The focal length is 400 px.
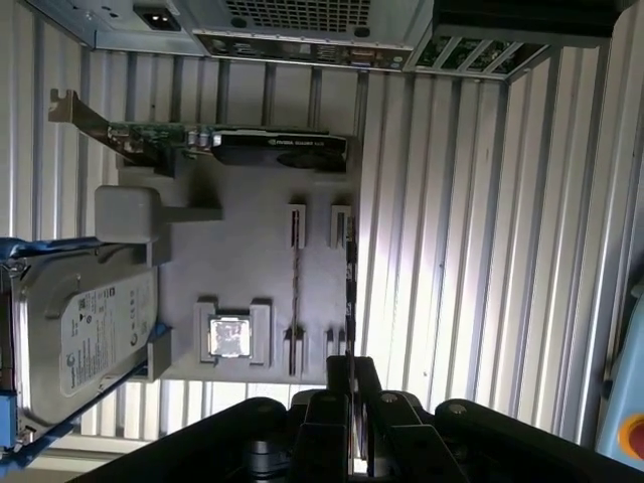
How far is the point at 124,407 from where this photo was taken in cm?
35.9

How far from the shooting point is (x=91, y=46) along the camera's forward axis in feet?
1.046

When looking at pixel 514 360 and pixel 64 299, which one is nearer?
pixel 64 299

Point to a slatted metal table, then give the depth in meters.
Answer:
(453, 253), 0.343 meters

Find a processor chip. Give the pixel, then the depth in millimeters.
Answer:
(228,335), 332 millimeters

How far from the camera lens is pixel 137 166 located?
296 mm

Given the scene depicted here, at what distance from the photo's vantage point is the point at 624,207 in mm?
342

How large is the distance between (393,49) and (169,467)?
283 mm

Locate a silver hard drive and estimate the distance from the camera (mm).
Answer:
[86, 337], 243 mm

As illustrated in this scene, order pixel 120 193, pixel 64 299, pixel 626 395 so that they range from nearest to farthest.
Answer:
pixel 120 193 → pixel 64 299 → pixel 626 395

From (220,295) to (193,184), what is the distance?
9.6 centimetres

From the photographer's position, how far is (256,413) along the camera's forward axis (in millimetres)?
111

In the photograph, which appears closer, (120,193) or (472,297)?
(120,193)

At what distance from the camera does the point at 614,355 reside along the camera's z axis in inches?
13.92

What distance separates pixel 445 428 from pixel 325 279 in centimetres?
23.3

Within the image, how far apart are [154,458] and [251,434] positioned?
2.4 cm

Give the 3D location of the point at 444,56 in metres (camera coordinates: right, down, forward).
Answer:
(0.089, -0.138, 0.289)

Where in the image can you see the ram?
(351, 277)

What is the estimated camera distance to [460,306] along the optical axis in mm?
348

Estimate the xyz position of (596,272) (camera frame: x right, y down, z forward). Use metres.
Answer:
(0.240, 0.023, 0.346)

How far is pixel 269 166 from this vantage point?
0.310 m

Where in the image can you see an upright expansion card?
[232,141]
